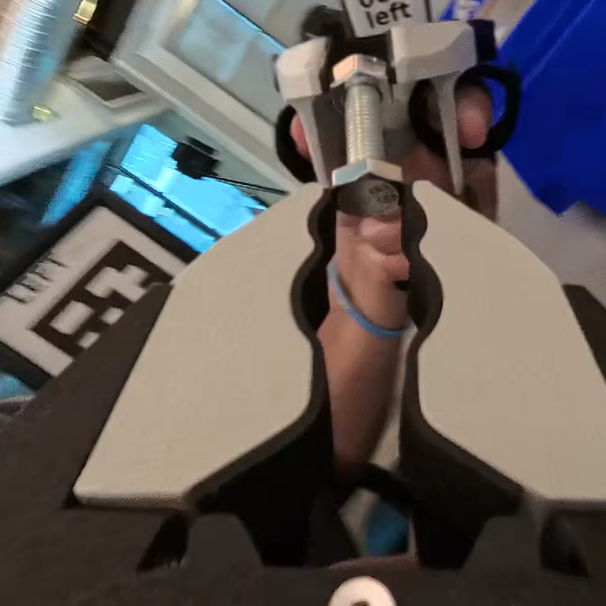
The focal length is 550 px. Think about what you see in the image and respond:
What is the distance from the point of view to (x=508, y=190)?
1.775ft

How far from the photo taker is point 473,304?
3.47 inches

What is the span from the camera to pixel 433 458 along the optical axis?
0.071 metres

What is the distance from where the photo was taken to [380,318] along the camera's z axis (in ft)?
1.200

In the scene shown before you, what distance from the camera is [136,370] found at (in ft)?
0.274

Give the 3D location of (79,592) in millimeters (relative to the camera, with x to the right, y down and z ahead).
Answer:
(-21, 27, 61)

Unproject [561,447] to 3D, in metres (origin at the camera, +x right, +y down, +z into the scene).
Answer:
(0.032, 0.017, 0.067)

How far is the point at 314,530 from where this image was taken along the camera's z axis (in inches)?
16.37

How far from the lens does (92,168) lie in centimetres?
497.3

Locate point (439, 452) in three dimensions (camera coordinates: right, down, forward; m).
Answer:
(0.017, 0.018, 0.070)

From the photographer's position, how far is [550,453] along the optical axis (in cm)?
6.7

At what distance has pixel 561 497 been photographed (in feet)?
0.207
